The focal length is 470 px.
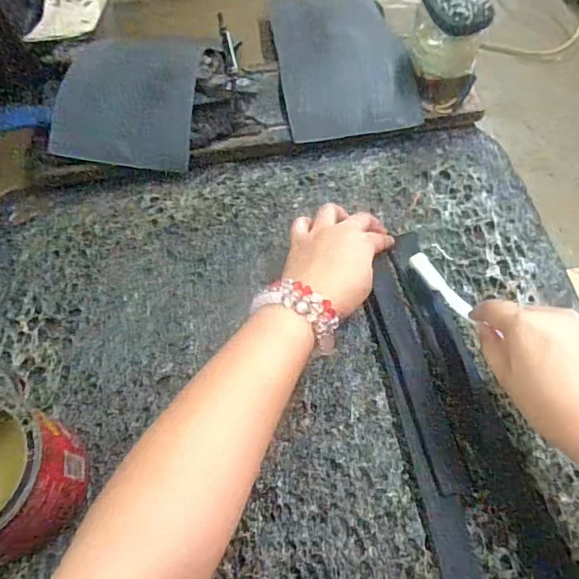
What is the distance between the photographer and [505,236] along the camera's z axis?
17.88 inches

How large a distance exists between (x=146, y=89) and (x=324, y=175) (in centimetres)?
21.0

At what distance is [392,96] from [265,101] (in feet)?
0.46

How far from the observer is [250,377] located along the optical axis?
0.29m

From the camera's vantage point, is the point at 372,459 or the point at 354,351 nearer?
the point at 372,459

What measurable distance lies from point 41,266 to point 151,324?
13.9cm

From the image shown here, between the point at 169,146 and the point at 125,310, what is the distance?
0.624ft

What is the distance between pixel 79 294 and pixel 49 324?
39 millimetres

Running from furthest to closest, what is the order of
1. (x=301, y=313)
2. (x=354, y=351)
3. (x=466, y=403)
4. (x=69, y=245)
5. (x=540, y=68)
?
(x=540, y=68)
(x=69, y=245)
(x=354, y=351)
(x=466, y=403)
(x=301, y=313)

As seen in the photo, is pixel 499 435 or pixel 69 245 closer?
pixel 499 435

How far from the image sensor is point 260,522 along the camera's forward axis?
0.34 metres

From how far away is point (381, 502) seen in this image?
342mm

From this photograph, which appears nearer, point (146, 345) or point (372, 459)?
point (372, 459)

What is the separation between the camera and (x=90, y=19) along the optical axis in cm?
61.4

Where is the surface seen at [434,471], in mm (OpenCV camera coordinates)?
(108, 136, 344)

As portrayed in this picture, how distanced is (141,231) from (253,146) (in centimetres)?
15.4

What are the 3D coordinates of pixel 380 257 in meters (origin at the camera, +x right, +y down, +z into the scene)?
(0.080, -0.028, 0.421)

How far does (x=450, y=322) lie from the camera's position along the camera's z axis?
409 millimetres

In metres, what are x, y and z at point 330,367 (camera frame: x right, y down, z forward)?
(0.035, 0.067, 0.402)

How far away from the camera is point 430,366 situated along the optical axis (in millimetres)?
388

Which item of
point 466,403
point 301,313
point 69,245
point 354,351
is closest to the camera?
point 301,313

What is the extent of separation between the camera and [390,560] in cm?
32.1

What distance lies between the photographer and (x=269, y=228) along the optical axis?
0.48 metres
